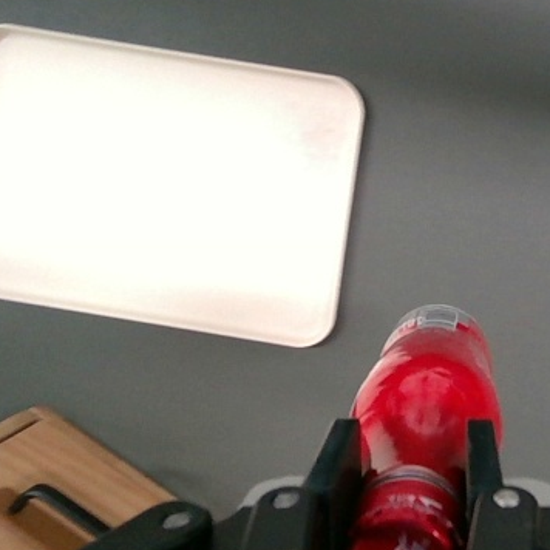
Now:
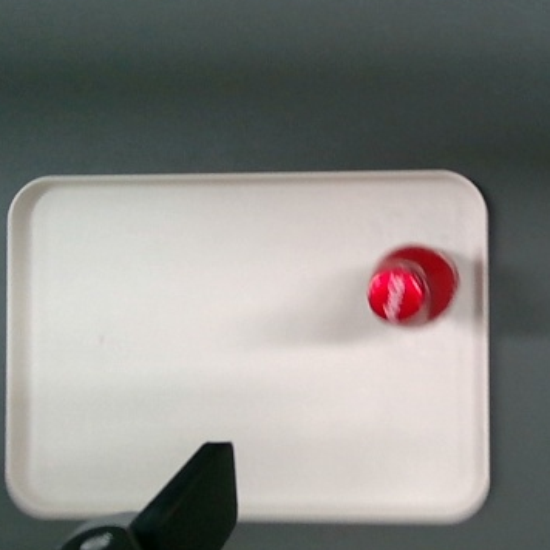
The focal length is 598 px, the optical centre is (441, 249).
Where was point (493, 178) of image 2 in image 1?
[375, 87]
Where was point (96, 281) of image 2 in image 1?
[43, 120]
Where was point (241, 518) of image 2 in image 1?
[143, 322]
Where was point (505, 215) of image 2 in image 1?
[380, 119]
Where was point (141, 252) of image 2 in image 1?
[82, 101]
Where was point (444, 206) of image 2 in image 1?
[331, 104]
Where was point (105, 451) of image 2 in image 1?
[40, 256]
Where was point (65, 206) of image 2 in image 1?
[21, 52]
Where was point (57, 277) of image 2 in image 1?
[11, 110]
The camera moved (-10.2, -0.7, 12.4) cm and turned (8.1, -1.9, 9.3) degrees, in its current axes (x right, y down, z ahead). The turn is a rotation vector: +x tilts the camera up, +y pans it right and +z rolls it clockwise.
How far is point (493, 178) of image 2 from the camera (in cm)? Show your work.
Same point in image 1: (375, 87)
Lens distortion: small
Corrected for the turn = (375, 87) rotated by (-8.1, 1.9, -9.3) degrees = (379, 186)
Shift in x = 379 - 493 = -114 px
Pixels from centre = 379 - 441 = -62 px
Depth = (focal length * move right - pixels from centre * move ahead) / shift = (598 * (-10.2) - (-62) * 12.4) / (-114) = (-6099.6 - (-768.8)) / (-114) = -5330.8 / (-114) = 46.8 cm
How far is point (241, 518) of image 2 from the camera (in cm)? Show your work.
Same point in image 1: (143, 322)
Lens distortion: small
Corrected for the turn = (143, 322) rotated by (-8.1, 1.9, -9.3) degrees = (181, 455)
Shift in y = 455 - 518 = -63 px
Pixels from centre = 455 - 249 = 206 px
Depth = (focal length * move down - pixels from centre * move ahead) / shift = (598 * (-0.7) - 206 * 12.4) / (-63) = (-418.6 - 2554.4) / (-63) = -2973 / (-63) = 47.2 cm
